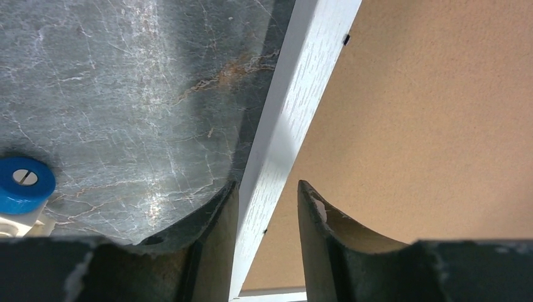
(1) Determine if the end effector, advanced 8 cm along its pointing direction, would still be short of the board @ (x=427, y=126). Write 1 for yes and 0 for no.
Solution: 0
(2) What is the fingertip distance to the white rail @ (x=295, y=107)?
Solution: around 4.9 cm
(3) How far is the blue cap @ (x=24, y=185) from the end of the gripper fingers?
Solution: around 11.9 cm
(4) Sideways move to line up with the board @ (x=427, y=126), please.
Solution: right 9.9 cm
